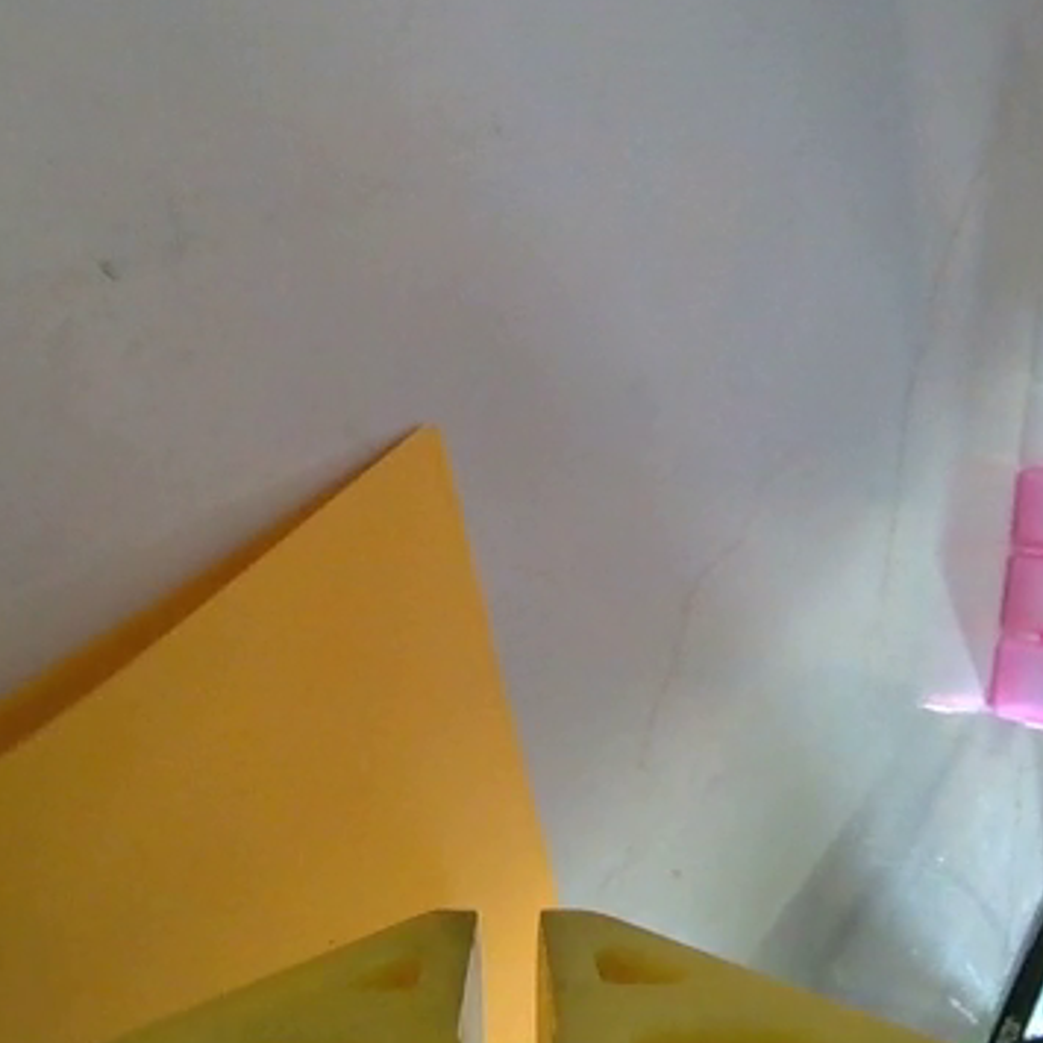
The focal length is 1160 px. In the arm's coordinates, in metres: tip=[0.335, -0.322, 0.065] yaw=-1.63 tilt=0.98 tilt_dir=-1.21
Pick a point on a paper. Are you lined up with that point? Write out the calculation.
Paper: at (198, 838)
Where the gripper would land if lowered straight down: (159, 850)
Error right in the image ≈ 0.005 m
Error up in the image ≈ -0.001 m
Image right, in the arm's axes = (cos(yaw), sin(yaw)) = (cos(-1.63), sin(-1.63)) = (-0.059, -0.998)
Image up, in the arm's axes = (-sin(yaw), cos(yaw)) = (0.998, -0.059)
Move = error right × image right + error up × image up = 0.005 × (-0.059, -0.998) + (-0.001) × (0.998, -0.059) = (-0.001, -0.005) m
Target = tip + move = (0.335, -0.322) + (-0.001, -0.005) = (0.334, -0.327) m
Length of the move = √((-0.001)² + (-0.005)²) = 0.005 m
Lined up (within 0.02 m)? 0.005 < 0.02, so yes
